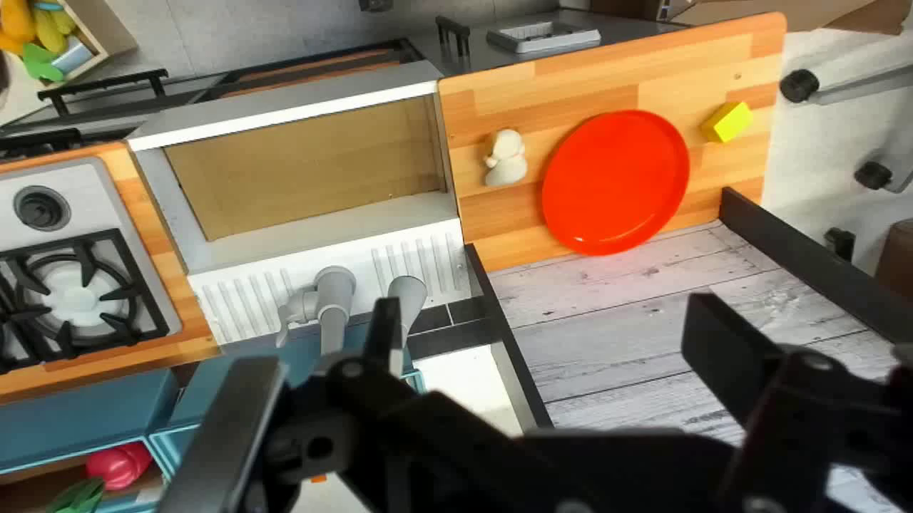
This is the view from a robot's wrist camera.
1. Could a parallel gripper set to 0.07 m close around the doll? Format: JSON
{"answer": true}
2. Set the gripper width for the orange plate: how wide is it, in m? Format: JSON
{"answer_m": 0.189}
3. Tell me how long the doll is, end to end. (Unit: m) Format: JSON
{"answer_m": 0.064}
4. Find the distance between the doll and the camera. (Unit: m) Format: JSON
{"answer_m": 0.596}
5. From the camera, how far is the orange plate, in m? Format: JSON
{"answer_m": 0.644}
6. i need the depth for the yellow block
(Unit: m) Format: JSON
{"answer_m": 0.608}
